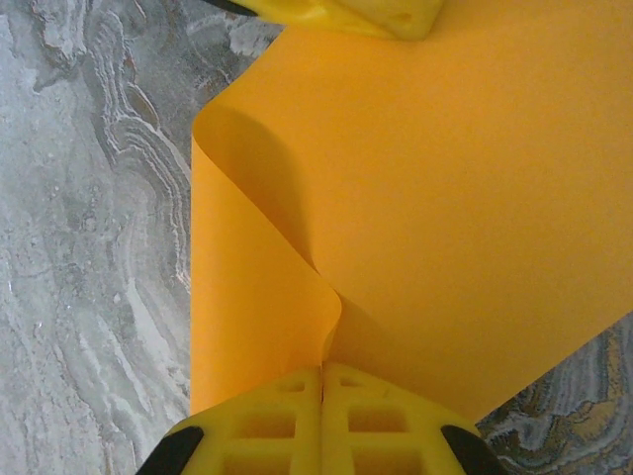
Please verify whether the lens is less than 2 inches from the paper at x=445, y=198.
No

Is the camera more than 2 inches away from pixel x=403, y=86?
Yes

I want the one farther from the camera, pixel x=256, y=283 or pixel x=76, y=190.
Pixel x=76, y=190

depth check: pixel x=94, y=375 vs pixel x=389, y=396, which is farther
Pixel x=94, y=375

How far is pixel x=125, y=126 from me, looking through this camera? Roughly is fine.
4 inches

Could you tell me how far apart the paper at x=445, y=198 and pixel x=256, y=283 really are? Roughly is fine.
2 inches

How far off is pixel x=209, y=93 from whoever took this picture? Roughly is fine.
4 inches

